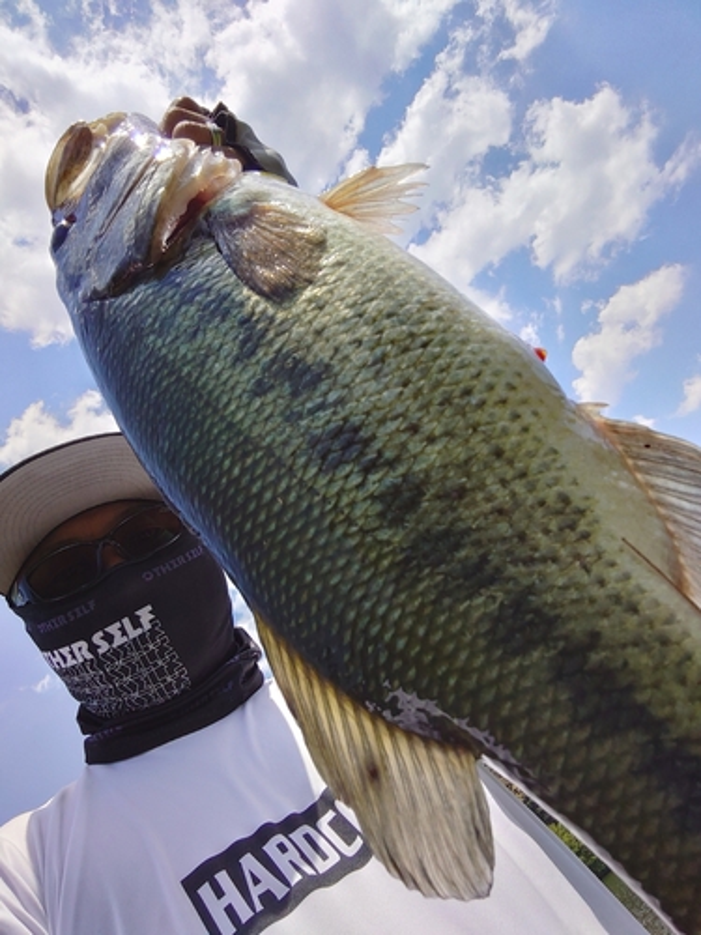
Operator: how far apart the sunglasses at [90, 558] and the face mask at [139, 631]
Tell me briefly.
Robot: About 0.077 meters, straight-line.
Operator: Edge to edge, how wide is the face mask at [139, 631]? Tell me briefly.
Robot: Looks like 0.143 meters.
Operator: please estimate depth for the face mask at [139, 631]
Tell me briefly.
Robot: 0.533 meters.
